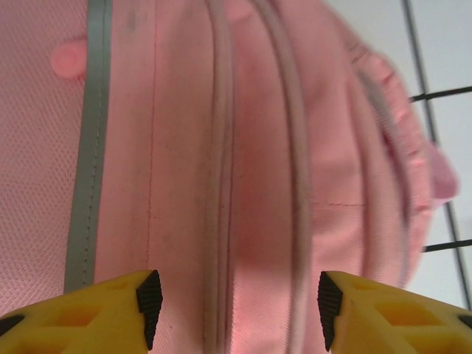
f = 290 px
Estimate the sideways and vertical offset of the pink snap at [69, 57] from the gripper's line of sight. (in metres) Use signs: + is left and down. [0.071, -0.064]
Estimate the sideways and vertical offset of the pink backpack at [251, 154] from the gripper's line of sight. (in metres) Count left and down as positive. [-0.005, -0.030]
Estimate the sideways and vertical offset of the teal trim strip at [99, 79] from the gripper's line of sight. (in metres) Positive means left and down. [0.057, -0.056]
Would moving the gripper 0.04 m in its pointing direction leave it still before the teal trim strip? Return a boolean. true
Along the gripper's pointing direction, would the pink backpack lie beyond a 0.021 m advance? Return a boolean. true
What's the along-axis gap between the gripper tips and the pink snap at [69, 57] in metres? 0.062
